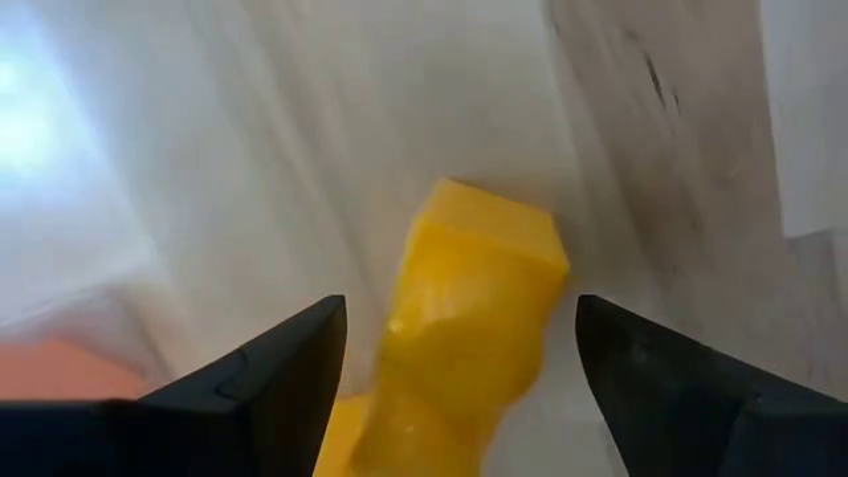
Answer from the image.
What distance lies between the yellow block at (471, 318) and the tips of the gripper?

24 mm

